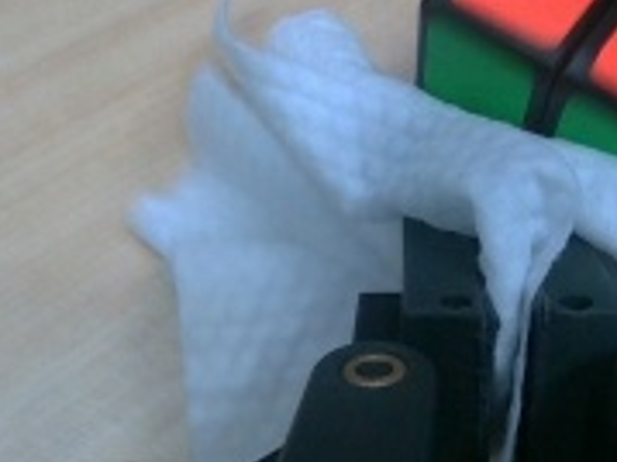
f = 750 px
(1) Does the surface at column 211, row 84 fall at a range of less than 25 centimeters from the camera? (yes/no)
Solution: yes
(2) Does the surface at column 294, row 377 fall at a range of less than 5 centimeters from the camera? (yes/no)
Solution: no
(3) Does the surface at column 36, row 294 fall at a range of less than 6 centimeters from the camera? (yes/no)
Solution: no
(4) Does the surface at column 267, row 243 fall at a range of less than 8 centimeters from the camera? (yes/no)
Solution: no
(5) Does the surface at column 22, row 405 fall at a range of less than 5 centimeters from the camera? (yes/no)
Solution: no
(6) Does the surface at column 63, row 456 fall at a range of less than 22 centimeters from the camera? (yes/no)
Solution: yes
